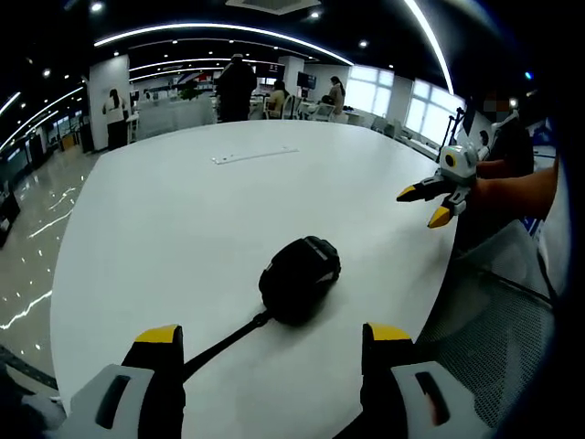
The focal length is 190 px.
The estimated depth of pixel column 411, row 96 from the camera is three thousand three hundred eighty-five millimetres.
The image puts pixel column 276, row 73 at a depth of three thousand seventeen millimetres.
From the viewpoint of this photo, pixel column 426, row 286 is two hundred fifty-one millimetres away.
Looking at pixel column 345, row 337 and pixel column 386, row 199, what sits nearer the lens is pixel column 345, row 337.
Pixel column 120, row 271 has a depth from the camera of two hundred eight millimetres.
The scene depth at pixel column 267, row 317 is two hundred two millimetres.
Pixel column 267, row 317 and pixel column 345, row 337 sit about ninety-four millimetres from each other.
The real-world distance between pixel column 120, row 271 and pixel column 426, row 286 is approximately four hundred eighty-six millimetres.
